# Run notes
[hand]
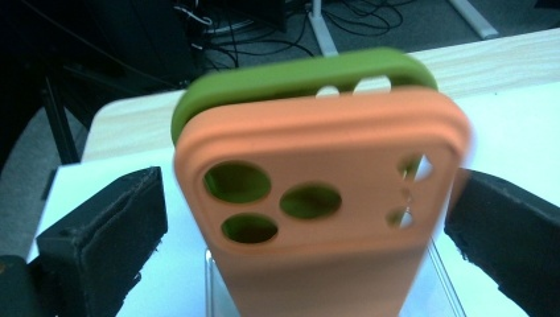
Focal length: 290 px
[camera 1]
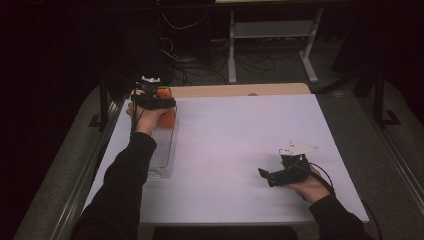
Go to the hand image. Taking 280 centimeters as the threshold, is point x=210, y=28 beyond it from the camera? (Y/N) N
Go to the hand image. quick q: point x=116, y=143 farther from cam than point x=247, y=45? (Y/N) N
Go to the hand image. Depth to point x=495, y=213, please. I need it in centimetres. 7.1
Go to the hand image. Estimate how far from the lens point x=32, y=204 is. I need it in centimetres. 98.5
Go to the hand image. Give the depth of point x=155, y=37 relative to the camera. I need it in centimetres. 106.4
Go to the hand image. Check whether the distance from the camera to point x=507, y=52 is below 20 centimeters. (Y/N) N
